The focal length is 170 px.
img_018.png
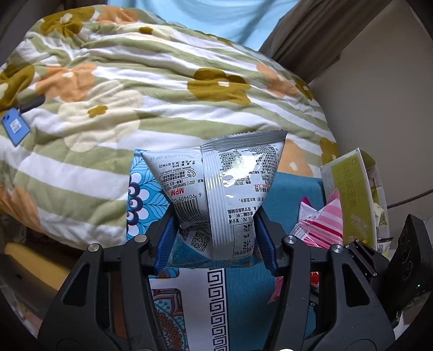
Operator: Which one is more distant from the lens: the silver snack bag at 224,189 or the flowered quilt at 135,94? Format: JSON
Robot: {"answer": "flowered quilt"}
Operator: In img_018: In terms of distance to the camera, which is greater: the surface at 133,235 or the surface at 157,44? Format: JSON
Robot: {"answer": "surface at 157,44"}
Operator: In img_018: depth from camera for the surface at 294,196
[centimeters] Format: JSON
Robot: {"answer_cm": 29.6}
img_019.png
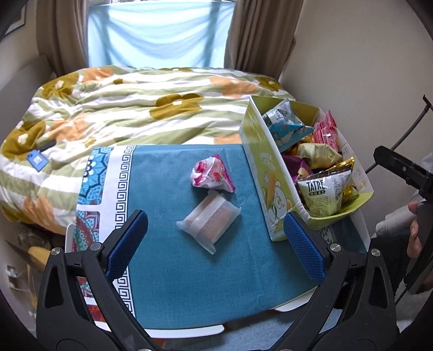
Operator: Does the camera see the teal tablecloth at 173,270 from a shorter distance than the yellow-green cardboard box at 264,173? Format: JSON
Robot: {"answer": true}
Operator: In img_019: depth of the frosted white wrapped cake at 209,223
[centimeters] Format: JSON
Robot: {"answer_cm": 26.7}
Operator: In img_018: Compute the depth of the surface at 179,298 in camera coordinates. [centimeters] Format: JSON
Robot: {"answer_cm": 15.3}
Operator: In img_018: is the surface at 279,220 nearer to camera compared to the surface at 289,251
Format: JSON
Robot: {"answer": false}
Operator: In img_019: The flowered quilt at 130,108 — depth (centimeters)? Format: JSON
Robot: {"answer_cm": 72.8}
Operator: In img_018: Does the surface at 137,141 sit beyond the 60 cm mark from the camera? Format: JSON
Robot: {"answer": false}
